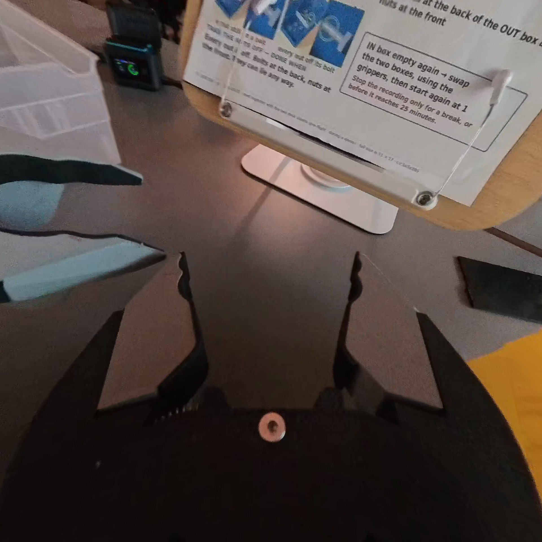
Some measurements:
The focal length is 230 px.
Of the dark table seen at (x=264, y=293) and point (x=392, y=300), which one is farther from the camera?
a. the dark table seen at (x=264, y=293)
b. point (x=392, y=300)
a
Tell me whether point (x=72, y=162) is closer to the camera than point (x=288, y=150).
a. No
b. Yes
b
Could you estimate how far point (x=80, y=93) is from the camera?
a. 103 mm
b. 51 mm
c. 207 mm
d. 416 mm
c
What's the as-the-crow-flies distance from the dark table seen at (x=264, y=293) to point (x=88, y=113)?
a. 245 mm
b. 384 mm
a
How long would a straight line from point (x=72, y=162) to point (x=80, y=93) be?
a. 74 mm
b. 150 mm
b
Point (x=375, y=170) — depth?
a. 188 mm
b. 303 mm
a
